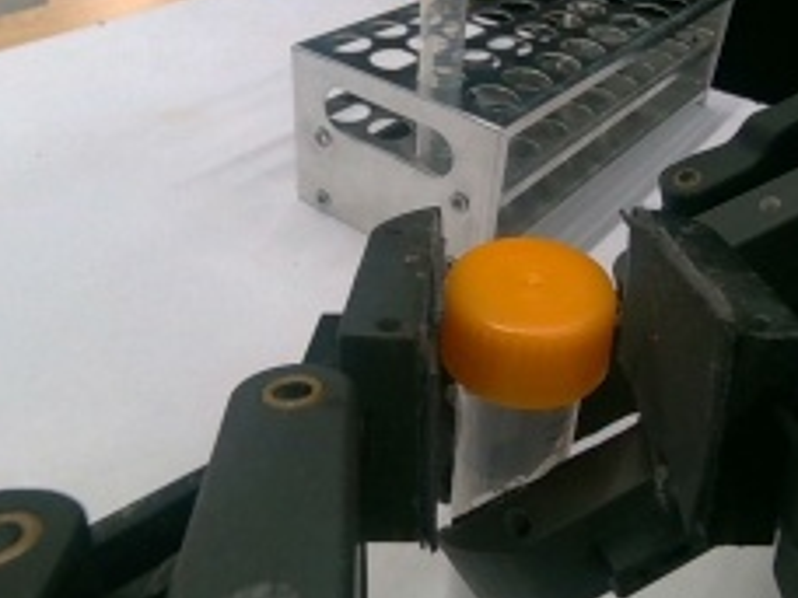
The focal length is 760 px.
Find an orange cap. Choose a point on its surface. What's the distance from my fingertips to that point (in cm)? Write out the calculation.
Where the fingertips would meet: pixel (525, 275), depth ≈ 11.2 cm
Orange cap: pixel (526, 288), depth ≈ 9.4 cm
Forward = object depth - fingertip depth = 9.4 - 11.2 = -1.8 cm
Right of the fingertips ≈ -0.1 cm
Down from the fingertips ≈ 0.1 cm
Total distance = √(forward² + right² + down²) = √((-1.8)² + (-0.1)² + 0.1²) = 1.8 cm
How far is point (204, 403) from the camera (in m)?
0.247
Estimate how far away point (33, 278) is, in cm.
28.9
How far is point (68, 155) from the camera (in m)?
0.360
